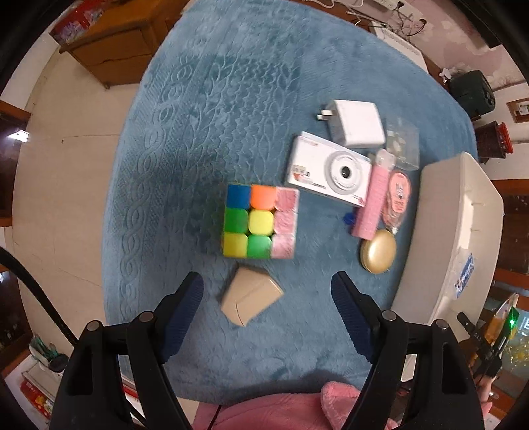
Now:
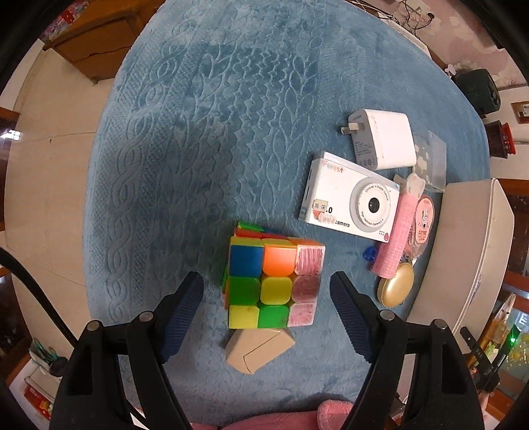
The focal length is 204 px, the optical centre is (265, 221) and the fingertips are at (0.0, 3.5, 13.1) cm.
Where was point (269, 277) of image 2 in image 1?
[255, 210]
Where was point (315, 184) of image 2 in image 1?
[294, 154]
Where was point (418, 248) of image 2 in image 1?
[397, 218]
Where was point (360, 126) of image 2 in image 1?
[333, 113]
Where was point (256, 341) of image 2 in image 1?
[247, 287]
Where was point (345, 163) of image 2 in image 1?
[319, 140]
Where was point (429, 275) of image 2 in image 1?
[413, 249]
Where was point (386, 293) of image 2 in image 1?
[369, 258]
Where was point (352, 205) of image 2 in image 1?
[326, 171]
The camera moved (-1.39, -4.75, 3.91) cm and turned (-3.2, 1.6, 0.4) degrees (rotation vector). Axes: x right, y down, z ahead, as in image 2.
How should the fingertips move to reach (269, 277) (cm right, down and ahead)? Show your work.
Same point in image 1: (255, 210)
Lens distortion: small
With the camera's turn undone = (255, 210) rotated by (3.2, -1.6, -0.4) degrees = (249, 199)
Disparity in y = 199 - 277 = -78 px
Pixels from centre = 199 - 221 = -22 px
Depth = (focal length · move down - pixels from centre · move ahead) / disparity = (204 · (-4.75) - (-22) · 3.91) / (-78) = (-969 - (-86.02)) / (-78) = -882.98 / (-78) = 11.3 cm
Right of the camera = (x - centre x) · depth / focal length = (269 - 265) · 11.3 / 204 = 0.2 cm
Down from the camera = (y - centre y) · depth / focal length = (277 - 221) · 11.3 / 204 = 3.1 cm
Offset = (right, down, depth) - fingertips = (0.2, 3.1, 11.3) - (0.0, 3.5, 13.1) = (0.2, -0.4, -1.8) cm
Between the fingers? yes
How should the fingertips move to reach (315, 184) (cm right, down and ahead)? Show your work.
Same point in image 1: (294, 154)
Lens distortion: small
With the camera's turn undone = (294, 154) rotated by (3.2, -1.6, -0.4) degrees = (288, 141)
Disparity in y = 141 - 184 = -43 px
Pixels from centre = 141 - 221 = -80 px
Depth = (focal length · move down - pixels from centre · move ahead) / disparity = (204 · (-4.75) - (-80) · 3.91) / (-43) = (-969 - (-312.8)) / (-43) = -656.2 / (-43) = 15.3 cm
Right of the camera = (x - centre x) · depth / focal length = (315 - 265) · 15.3 / 204 = 3.8 cm
Down from the camera = (y - centre y) · depth / focal length = (184 - 221) · 15.3 / 204 = -2.8 cm
Offset = (right, down, depth) - fingertips = (3.8, -2.8, 15.3) - (0.0, 3.5, 13.1) = (3.8, -6.3, 2.2) cm
Between the fingers? no
